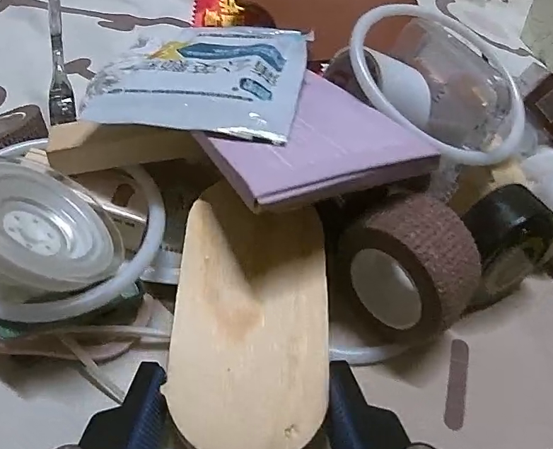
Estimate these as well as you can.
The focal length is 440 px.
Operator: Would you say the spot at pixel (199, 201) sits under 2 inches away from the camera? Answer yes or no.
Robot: no
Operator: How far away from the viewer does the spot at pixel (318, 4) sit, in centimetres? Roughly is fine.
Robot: about 19 centimetres
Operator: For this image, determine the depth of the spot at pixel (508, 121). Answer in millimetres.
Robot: about 150 millimetres
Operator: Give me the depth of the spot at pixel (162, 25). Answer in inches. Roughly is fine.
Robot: about 10 inches
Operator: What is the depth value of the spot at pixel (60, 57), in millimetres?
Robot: about 161 millimetres
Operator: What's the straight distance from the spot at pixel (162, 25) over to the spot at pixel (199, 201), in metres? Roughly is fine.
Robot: about 0.19 metres
